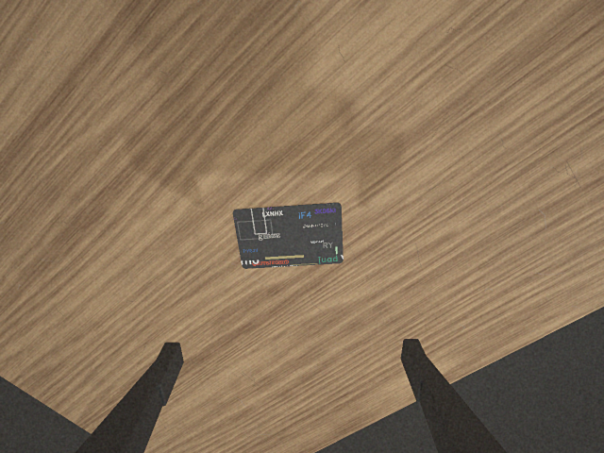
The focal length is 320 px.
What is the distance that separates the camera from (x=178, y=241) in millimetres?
269

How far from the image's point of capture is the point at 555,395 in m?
1.19

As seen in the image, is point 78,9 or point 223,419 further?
point 223,419

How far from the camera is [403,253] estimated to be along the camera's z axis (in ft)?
0.88

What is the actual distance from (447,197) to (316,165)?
10.3 centimetres

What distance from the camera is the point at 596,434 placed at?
4.158 feet

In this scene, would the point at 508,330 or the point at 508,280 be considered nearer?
the point at 508,280

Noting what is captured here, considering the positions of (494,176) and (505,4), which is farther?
(494,176)

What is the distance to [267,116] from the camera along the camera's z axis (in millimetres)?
229

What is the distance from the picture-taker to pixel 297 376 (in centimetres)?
32.5

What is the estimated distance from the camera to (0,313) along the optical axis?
0.30m

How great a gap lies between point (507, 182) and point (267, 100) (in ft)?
0.61

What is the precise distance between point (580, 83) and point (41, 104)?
0.37 metres

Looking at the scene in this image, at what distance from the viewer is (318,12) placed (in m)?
0.20

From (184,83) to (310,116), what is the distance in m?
0.09

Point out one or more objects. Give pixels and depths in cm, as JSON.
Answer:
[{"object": "card", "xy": [290, 235], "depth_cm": 26.3}]

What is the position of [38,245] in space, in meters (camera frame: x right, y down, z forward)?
(-0.224, 0.016, 0.275)

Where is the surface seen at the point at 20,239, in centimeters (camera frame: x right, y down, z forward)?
(-23.7, 1.1, 27.3)
